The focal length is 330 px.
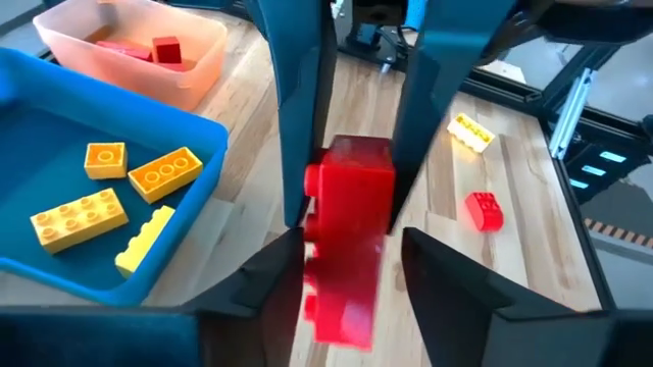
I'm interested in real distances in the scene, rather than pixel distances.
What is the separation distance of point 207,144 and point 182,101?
0.312 feet

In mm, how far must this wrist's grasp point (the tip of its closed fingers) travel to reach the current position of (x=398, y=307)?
251

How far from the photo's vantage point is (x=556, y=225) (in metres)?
0.454

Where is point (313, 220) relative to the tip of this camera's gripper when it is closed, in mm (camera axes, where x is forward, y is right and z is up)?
(-8, -15, 9)

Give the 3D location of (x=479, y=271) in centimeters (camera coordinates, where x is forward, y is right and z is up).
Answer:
(7.4, 3.4, -1.9)

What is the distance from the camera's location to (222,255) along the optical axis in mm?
321

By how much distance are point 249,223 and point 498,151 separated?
0.409m

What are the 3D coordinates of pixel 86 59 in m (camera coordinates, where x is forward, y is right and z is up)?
(0.378, -0.281, 0.147)

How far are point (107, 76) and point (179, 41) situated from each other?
126 millimetres

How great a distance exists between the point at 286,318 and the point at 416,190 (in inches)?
15.00

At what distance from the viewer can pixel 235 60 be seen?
512 millimetres

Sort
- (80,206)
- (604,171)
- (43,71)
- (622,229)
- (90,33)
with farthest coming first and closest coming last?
(622,229)
(604,171)
(90,33)
(43,71)
(80,206)

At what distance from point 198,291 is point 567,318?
0.997ft

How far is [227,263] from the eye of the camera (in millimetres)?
318

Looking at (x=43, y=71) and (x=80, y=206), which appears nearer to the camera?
(x=80, y=206)

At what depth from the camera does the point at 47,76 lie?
344mm

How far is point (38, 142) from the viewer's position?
346mm

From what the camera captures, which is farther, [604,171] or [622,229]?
[622,229]

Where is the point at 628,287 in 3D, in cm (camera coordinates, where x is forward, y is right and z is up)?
(142.3, 130.2, -44.1)

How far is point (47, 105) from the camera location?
1.212 feet

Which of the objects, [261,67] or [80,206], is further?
[261,67]

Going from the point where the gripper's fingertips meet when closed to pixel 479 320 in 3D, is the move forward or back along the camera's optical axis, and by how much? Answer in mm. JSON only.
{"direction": "back", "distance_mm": 47}

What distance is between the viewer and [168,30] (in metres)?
0.472

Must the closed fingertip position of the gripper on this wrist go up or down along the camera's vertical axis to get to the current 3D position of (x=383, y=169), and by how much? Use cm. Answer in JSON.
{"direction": "up", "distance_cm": 2.4}

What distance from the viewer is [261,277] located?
0.232ft

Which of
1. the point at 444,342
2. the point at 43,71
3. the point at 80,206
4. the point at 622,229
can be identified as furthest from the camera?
the point at 622,229

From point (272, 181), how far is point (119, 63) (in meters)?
0.219
